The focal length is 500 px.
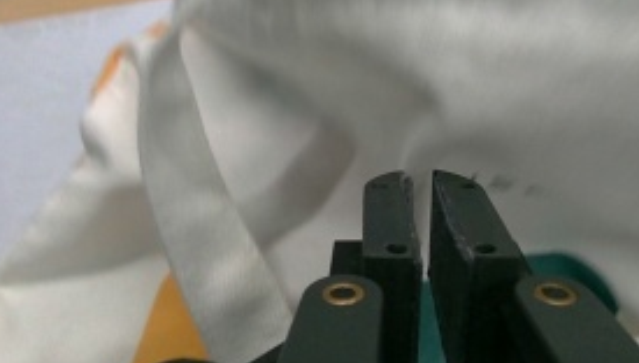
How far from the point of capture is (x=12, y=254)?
0.222m

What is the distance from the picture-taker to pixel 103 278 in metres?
0.230

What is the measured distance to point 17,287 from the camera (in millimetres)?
221

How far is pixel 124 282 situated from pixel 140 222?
1.10 inches

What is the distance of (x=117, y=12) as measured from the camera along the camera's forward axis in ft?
1.386

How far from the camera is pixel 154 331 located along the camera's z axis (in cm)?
21.5

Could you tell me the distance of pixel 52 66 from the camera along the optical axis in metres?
0.368

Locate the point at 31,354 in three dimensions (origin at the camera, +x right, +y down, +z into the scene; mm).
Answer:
(-110, 67, 203)

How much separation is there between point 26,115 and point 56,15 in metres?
0.150

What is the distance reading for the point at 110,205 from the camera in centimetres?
21.8

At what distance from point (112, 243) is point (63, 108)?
0.149 meters

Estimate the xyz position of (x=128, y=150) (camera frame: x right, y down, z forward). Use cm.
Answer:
(-7.6, -1.3, 21.1)

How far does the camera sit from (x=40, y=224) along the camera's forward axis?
0.725 ft

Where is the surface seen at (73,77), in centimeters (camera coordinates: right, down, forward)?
(-16.7, -7.0, 35.8)

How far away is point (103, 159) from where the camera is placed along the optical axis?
0.211 m
